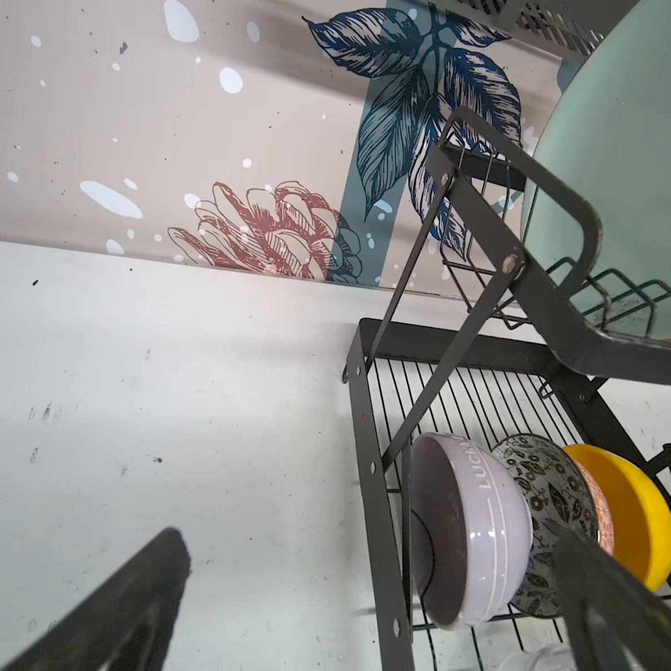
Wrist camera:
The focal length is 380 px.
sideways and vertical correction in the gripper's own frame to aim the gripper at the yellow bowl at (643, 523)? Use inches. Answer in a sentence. You'd move 7.7 inches to the right and 5.7 inches down.
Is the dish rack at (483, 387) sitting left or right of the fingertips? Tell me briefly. From what I can see, right.
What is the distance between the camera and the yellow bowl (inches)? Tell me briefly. Depth: 10.4 inches.
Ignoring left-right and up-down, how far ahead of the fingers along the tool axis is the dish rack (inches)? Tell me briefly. The dish rack: 13.1 inches.
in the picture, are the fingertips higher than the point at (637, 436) No.
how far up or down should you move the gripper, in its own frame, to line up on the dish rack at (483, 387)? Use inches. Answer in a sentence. For the arm to point straight at the dish rack at (483, 387), its up/down shift in the gripper frame is 7.5 inches down.
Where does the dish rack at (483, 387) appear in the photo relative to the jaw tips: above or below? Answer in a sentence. The dish rack at (483, 387) appears above the jaw tips in the photo.
